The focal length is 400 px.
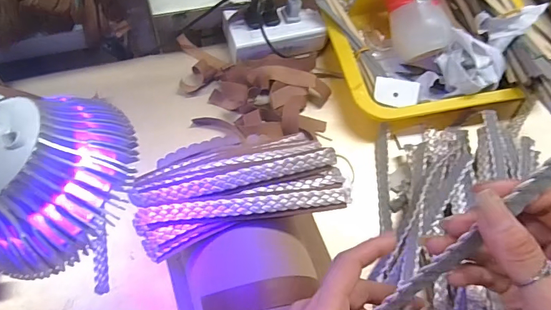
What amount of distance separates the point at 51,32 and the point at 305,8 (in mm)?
320

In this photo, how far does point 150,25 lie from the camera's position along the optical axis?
0.46 metres

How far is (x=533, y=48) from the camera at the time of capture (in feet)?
1.58

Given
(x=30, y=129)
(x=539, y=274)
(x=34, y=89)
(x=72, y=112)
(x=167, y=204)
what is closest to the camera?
(x=30, y=129)

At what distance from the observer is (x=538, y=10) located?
0.48m

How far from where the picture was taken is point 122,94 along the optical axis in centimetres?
46.9

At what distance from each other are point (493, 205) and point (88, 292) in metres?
0.36

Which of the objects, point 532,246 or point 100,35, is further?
point 100,35

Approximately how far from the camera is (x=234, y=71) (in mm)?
474

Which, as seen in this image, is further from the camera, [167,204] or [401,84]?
[401,84]

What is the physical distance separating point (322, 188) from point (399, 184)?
15.9cm

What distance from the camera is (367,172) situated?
477 mm

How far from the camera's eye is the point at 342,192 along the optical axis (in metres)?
0.34

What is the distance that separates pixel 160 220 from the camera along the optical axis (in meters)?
0.31

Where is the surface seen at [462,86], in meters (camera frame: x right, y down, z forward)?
(0.205, -0.077, 0.475)

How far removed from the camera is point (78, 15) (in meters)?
0.48

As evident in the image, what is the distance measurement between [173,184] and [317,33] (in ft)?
1.00

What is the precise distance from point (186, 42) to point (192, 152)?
224 mm

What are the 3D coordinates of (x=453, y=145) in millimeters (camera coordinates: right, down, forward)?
(189, -11, 462)

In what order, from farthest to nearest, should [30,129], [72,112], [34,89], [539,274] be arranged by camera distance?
[34,89], [539,274], [72,112], [30,129]

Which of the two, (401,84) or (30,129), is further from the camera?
(401,84)

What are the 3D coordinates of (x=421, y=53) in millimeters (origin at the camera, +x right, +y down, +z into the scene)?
(171, -122, 500)

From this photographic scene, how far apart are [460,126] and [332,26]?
19.3cm
